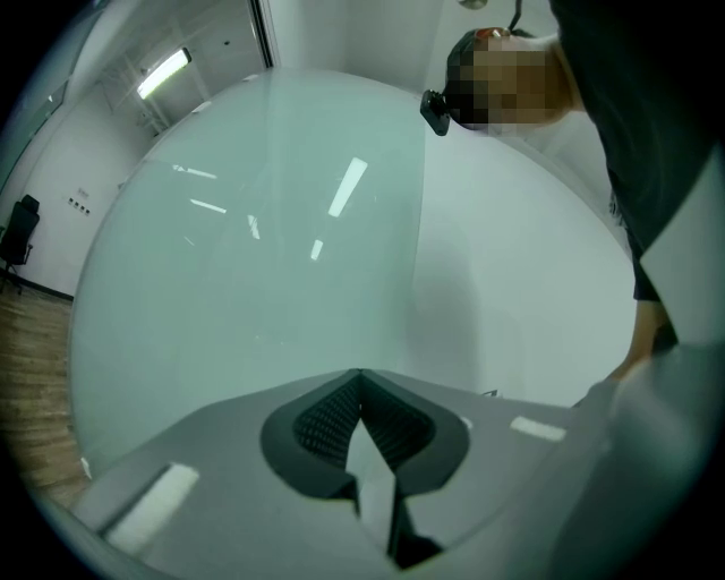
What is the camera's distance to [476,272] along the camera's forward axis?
394mm

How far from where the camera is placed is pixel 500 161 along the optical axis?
1.589ft

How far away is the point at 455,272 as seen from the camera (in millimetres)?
398

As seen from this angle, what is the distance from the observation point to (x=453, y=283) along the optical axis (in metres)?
0.393

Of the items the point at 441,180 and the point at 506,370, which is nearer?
the point at 506,370

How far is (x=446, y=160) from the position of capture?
486 mm

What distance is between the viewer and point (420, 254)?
16.16 inches

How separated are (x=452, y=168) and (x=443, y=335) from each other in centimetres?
54.7

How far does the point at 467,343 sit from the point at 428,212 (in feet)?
1.171

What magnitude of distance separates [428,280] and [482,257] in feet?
0.564

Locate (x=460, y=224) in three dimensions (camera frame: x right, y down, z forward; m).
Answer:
(0.274, -0.176, 0.425)

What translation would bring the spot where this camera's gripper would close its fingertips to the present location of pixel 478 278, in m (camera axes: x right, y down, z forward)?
(0.291, -0.078, 0.281)

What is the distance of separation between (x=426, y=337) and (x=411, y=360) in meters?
0.064

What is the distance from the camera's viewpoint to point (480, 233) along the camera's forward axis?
416 mm

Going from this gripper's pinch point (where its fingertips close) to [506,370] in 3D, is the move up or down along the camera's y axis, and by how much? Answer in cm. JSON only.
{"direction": "down", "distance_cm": 15.5}

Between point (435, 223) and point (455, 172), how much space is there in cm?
24.9

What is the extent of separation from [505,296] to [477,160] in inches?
20.59

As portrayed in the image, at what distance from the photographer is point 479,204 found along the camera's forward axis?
0.439 metres

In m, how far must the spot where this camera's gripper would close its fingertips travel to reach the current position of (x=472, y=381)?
0.374

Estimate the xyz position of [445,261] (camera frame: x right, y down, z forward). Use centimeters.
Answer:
(21.1, -6.8, 40.5)

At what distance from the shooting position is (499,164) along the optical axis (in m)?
0.479

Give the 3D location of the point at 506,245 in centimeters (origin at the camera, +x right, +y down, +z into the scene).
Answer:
(41.8, -12.3, 40.2)
